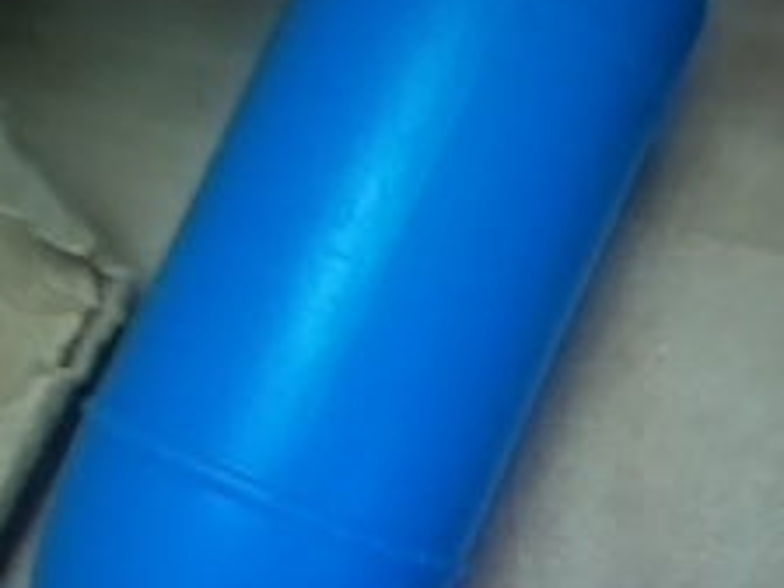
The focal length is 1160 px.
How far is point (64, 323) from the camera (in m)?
0.11
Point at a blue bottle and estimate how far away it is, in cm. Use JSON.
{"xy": [309, 411], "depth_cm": 8.3}
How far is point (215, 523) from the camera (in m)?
0.08
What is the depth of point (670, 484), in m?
0.11
